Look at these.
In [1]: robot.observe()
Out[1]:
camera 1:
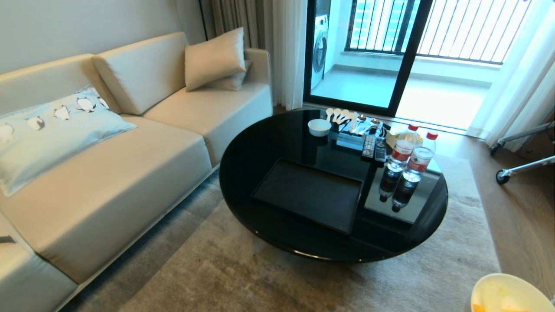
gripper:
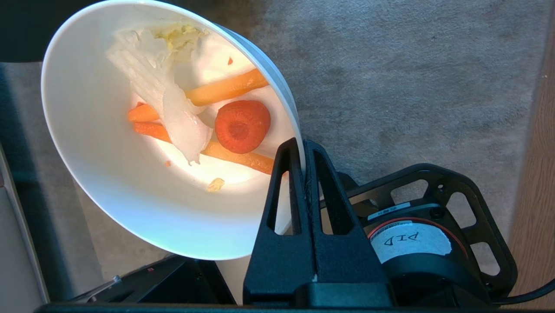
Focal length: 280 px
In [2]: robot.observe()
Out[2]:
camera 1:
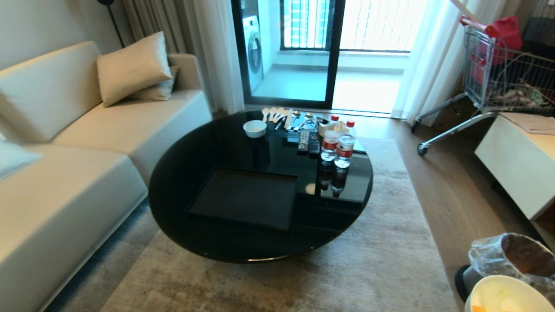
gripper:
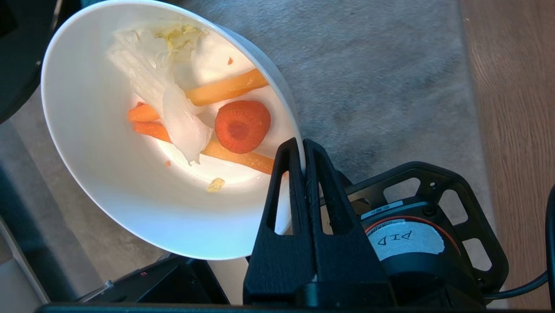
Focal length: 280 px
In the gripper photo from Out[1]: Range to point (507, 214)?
0.760 meters
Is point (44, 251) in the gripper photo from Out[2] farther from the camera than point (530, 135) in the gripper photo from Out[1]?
yes
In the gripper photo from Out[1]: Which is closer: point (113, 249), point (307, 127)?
point (307, 127)
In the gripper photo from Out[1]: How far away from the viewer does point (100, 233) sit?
1.164 meters
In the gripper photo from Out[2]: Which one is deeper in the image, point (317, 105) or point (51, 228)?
point (51, 228)
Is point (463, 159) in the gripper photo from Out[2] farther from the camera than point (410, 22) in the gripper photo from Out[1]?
yes
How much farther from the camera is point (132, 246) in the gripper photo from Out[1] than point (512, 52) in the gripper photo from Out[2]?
0.522 meters
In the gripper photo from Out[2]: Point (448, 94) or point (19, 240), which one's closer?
point (448, 94)
